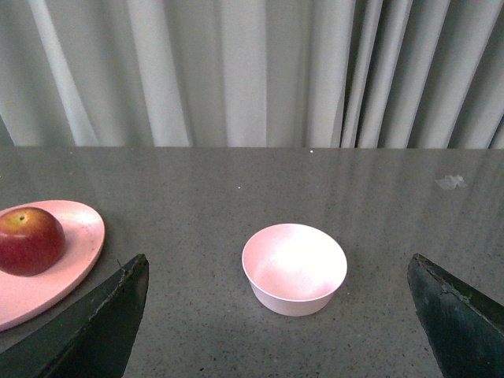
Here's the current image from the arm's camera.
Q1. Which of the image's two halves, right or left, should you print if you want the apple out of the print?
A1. Right

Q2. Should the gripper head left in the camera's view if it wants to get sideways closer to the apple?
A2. Yes

